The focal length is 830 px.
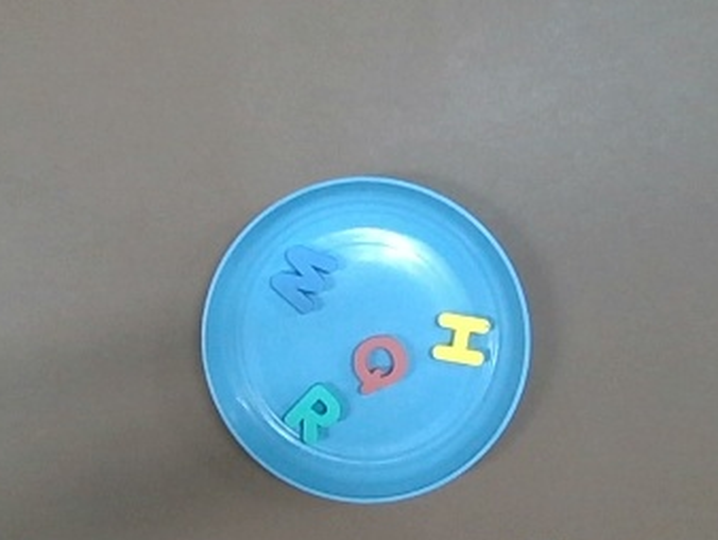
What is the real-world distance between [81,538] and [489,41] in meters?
0.41

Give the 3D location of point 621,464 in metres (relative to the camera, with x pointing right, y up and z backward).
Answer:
(0.164, -0.121, -0.519)

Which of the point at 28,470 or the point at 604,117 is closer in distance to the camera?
the point at 604,117

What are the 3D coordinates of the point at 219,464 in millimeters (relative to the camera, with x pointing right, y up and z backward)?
(-90, -126, -530)

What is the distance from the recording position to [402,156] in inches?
20.09

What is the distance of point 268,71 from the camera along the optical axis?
1.672 feet

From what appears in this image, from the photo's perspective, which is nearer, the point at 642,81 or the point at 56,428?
the point at 642,81

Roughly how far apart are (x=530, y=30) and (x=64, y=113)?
0.971 ft

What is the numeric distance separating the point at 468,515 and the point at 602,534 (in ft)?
0.28

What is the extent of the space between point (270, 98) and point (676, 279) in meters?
0.27

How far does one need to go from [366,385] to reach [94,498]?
19.6 cm

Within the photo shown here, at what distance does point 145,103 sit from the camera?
1.688ft

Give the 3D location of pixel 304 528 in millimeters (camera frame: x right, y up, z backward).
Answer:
(-35, -167, -531)

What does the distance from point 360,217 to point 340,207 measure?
1.3cm

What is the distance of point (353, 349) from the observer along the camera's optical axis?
1.690 ft

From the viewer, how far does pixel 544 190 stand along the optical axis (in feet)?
1.67

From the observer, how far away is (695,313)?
50.9 centimetres

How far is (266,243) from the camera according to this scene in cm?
50.6

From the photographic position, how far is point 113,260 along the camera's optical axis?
20.59 inches

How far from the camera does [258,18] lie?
0.51 metres
